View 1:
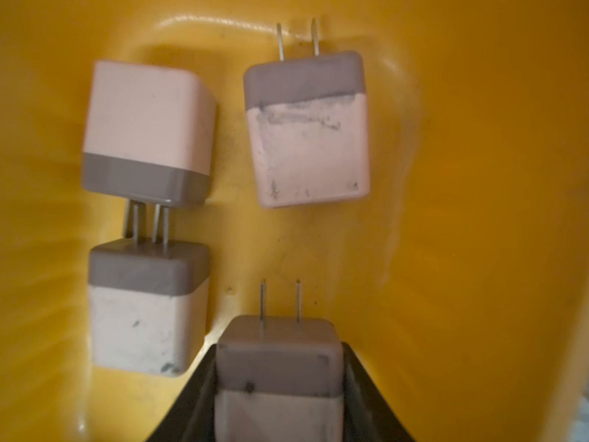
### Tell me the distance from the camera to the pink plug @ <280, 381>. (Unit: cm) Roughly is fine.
7

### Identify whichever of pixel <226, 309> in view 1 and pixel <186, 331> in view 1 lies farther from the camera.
pixel <226, 309> in view 1

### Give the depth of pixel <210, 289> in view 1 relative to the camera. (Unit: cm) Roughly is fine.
12

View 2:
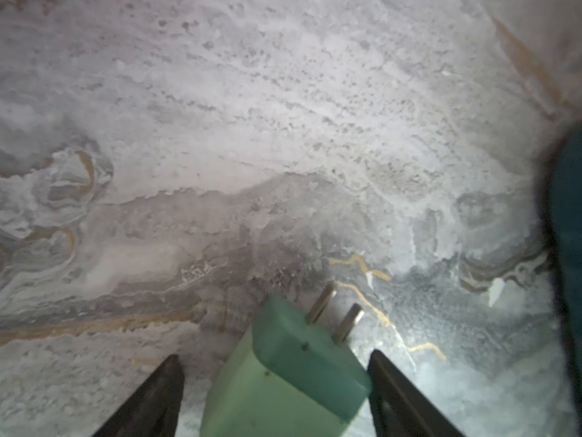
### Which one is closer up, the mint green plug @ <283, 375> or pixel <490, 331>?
mint green plug @ <283, 375>

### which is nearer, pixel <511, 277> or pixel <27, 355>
pixel <27, 355>

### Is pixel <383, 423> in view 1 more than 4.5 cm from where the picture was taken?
yes

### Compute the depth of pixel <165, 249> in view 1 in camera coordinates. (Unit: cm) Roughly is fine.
10

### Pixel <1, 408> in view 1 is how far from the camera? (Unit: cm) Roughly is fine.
9

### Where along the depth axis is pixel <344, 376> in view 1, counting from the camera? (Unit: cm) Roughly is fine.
8

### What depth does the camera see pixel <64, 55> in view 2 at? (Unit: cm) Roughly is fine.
8

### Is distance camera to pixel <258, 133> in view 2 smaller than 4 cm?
no

